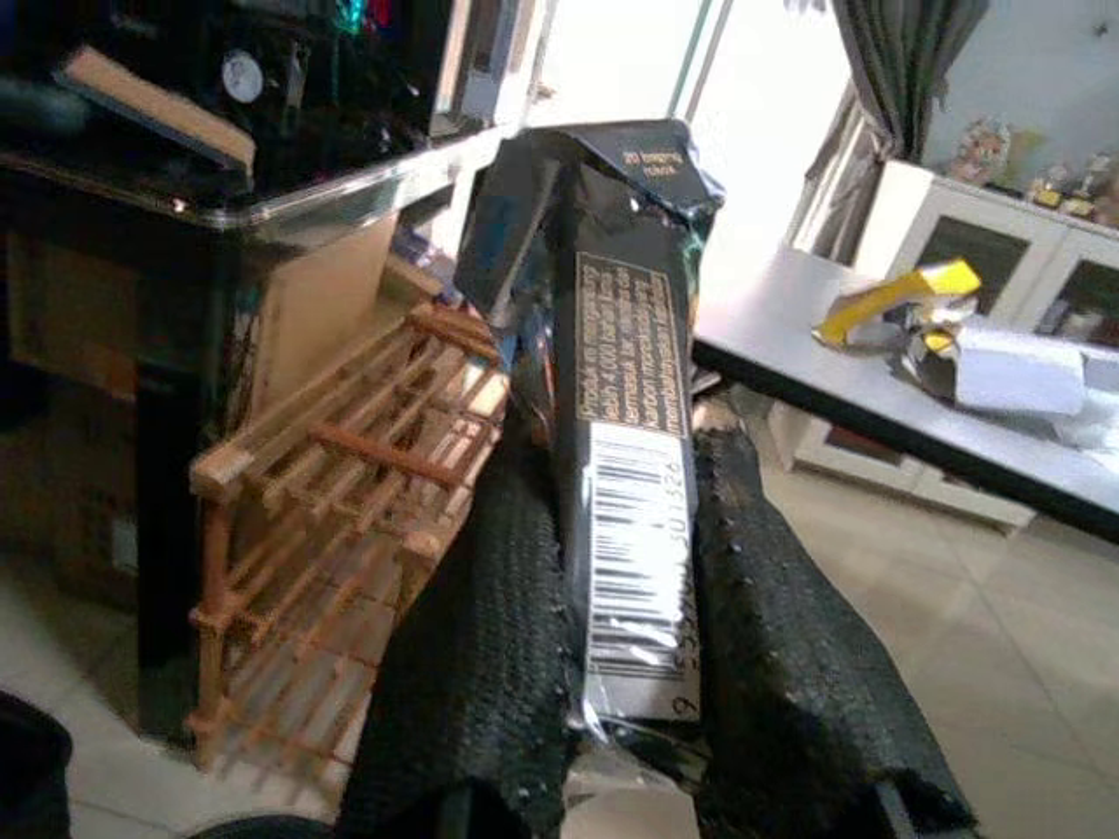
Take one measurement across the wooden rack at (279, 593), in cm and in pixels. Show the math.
Real span ≈ 63.6 cm
Opposite edges: (199, 763), (415, 310)
Apparent span = √((415 − 199)² + (763 − 310)²) = 502 px
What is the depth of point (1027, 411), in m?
0.596
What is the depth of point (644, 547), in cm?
7.0
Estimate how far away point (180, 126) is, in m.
0.642
